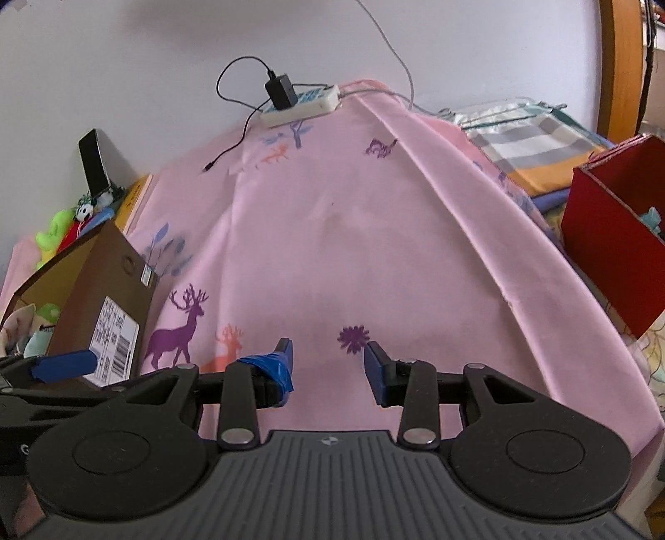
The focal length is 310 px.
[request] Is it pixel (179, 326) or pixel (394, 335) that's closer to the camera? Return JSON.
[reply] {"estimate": "pixel (394, 335)"}
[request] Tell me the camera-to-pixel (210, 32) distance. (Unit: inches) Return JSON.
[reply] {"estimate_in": 18.4}
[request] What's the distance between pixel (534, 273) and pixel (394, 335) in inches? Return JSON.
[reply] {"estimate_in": 5.0}
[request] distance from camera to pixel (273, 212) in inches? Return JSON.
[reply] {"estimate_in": 14.7}
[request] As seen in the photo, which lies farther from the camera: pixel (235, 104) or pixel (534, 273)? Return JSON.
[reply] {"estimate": "pixel (235, 104)"}
